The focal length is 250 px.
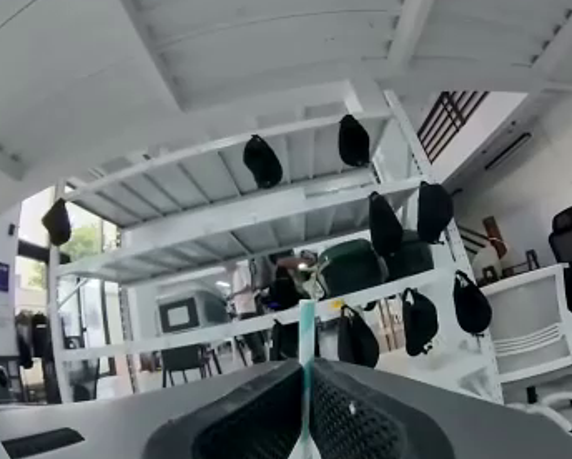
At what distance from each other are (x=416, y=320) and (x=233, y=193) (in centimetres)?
137.4

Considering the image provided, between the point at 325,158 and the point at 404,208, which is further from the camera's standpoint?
the point at 325,158

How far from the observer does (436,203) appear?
0.94 m

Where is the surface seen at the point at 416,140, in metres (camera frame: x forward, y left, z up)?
(1.137, -0.652, 0.456)

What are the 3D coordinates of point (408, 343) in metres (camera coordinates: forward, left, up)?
(0.803, -0.443, -0.416)

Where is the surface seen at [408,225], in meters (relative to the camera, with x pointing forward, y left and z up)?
(1.389, -0.724, 0.028)

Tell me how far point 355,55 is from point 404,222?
1.62 meters

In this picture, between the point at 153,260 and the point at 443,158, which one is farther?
the point at 443,158

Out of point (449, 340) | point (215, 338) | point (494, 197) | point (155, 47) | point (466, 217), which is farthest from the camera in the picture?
point (466, 217)

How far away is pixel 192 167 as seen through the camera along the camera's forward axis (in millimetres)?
1313

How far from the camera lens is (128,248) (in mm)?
1059

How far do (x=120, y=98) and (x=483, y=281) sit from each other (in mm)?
3313

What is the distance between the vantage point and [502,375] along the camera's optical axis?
81.2 cm

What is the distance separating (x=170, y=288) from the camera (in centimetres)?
120.2

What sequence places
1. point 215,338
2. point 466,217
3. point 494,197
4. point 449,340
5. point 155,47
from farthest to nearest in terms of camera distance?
1. point 466,217
2. point 494,197
3. point 155,47
4. point 449,340
5. point 215,338

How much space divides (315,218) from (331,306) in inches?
19.99

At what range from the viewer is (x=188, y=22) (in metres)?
1.42

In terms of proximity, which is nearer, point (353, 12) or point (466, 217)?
point (353, 12)

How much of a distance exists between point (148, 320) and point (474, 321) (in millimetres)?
2032

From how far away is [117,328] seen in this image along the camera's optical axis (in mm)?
4706

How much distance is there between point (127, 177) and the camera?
47.21 inches

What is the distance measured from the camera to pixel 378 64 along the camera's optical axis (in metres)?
1.99

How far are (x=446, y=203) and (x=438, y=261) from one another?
380 mm
